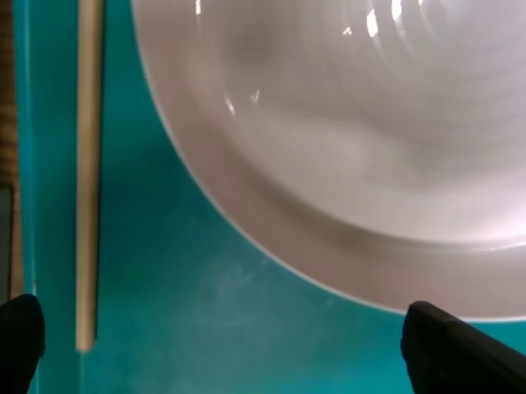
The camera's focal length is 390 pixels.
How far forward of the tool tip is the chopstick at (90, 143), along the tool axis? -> 5.2 centimeters.
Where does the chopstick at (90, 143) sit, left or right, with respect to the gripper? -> Left.
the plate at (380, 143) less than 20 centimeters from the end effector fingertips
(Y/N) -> Y.
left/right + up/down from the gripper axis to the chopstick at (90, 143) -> Left: 4.5 centimeters; up: 2.6 centimeters.
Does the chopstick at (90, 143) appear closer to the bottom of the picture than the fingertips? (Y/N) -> N.
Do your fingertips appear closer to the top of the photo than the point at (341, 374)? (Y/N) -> Y.
